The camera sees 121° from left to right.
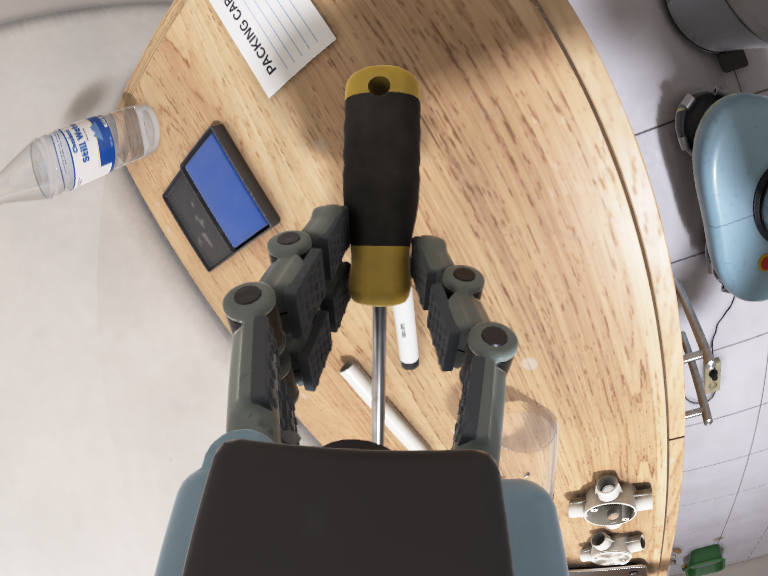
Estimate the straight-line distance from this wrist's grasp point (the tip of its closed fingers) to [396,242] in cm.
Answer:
1.2

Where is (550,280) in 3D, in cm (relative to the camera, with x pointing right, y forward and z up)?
(11.9, 24.2, 0.5)

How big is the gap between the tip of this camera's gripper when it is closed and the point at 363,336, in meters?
0.212

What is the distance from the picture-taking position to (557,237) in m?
0.224

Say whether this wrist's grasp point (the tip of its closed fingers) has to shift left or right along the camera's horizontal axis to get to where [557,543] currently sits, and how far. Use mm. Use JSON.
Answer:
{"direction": "right", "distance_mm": 29}

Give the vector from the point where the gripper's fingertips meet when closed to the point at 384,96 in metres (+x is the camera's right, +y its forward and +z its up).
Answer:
(0.002, -0.017, 0.065)

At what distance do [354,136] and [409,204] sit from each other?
0.113 feet

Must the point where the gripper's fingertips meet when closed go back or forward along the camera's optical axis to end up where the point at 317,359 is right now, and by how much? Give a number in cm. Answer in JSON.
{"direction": "back", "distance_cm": 2.5}

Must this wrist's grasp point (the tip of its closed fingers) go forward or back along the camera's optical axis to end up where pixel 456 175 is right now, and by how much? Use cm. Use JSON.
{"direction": "forward", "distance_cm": 8.7}

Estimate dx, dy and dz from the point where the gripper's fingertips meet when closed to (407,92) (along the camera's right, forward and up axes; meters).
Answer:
(0.011, -0.016, 0.068)

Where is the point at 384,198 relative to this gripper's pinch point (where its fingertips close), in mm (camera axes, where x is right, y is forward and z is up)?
(2, -11, 24)

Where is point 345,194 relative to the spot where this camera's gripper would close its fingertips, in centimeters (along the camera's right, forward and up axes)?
(-1.4, -0.6, 2.7)

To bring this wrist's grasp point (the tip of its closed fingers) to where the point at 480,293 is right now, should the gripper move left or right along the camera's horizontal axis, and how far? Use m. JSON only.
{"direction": "right", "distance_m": 0.035}

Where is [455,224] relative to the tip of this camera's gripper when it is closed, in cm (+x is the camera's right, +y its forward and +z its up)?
(5.2, 10.6, 3.5)

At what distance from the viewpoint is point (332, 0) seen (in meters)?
0.195

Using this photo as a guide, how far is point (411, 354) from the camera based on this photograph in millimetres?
314

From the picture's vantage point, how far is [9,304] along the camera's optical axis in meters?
0.241

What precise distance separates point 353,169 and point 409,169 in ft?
0.071

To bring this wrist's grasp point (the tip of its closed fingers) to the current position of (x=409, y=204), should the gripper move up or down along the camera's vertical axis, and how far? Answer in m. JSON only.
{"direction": "up", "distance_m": 0.023}

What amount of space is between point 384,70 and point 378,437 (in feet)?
0.519
